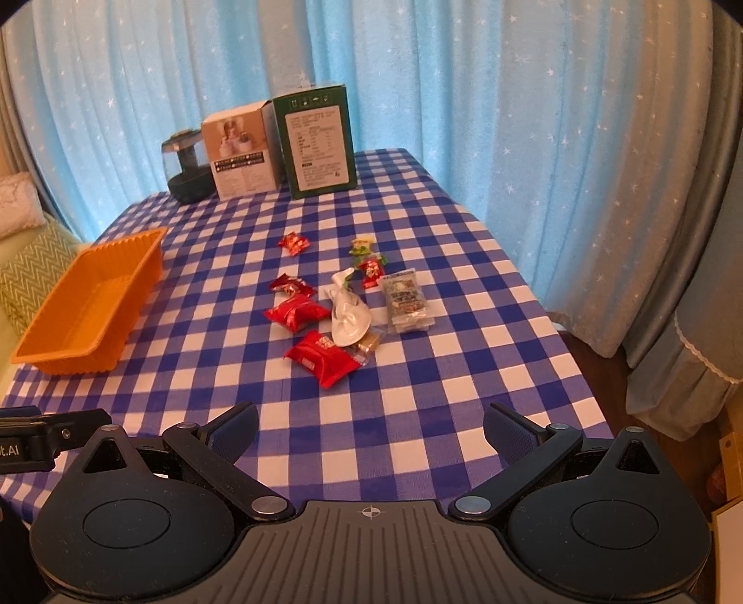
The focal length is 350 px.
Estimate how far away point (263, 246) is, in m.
0.511
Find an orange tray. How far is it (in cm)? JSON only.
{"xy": [81, 328], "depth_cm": 41.7}
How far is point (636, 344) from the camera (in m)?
1.060
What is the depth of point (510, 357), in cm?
32.2
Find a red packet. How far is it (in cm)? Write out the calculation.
Position in the image: (329, 361)
Edges: (300, 341), (341, 377)
Size in the image = √((341 - 300)² + (377 - 341)²) = 55 px
Real size ≈ 5.3 cm
Distance from the camera = focal length × real size / size in the image = 350 × 5.3 / 55 = 33.7 cm
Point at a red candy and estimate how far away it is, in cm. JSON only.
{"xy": [287, 284], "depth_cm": 41.6}
